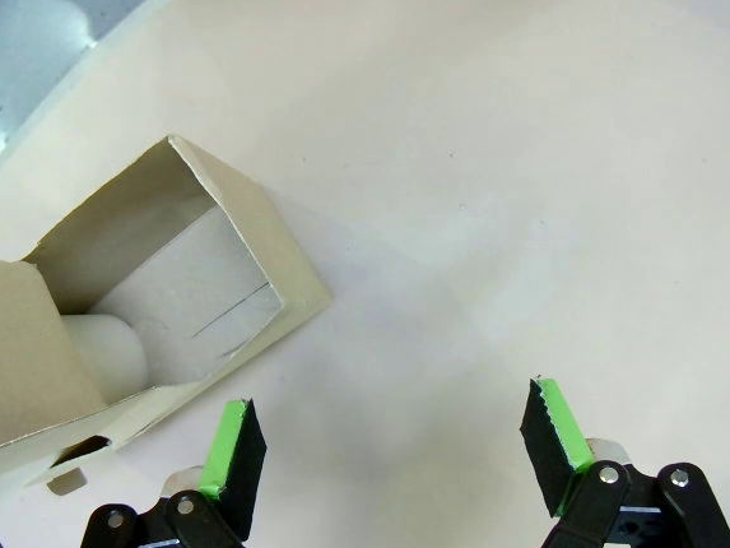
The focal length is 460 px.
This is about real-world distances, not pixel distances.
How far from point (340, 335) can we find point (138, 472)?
16.0cm

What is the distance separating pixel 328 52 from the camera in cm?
25.3

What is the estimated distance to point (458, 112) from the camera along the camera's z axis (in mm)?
240

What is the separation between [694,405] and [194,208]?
0.30m

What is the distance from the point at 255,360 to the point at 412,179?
128 mm

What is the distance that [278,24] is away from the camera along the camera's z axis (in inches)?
10.21

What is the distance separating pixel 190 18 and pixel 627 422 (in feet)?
1.22

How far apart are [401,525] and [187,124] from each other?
0.27 meters

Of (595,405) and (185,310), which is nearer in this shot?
(595,405)

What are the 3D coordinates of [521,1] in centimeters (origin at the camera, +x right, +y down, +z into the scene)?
(9.7, -16.9, 24.1)

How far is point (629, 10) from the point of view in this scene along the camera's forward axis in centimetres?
23.1

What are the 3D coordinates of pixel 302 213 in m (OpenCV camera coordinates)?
(-0.034, -0.033, 0.247)

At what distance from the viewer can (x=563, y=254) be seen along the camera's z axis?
0.743 feet

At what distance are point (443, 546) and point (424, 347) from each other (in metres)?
0.11

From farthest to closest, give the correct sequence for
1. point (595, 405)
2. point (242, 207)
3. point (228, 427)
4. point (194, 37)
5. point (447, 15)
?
point (194, 37), point (447, 15), point (595, 405), point (242, 207), point (228, 427)

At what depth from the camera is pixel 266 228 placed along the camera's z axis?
0.20m

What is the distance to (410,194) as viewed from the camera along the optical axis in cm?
24.0

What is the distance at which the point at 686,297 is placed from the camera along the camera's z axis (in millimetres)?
215

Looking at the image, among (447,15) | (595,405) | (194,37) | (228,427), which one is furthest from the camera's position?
(194,37)

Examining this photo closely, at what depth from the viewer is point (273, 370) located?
24.2 centimetres

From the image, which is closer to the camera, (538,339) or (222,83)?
(538,339)

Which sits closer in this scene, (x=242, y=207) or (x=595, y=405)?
(x=242, y=207)

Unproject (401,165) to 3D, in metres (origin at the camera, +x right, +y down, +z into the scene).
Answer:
(0.020, -0.058, 0.242)
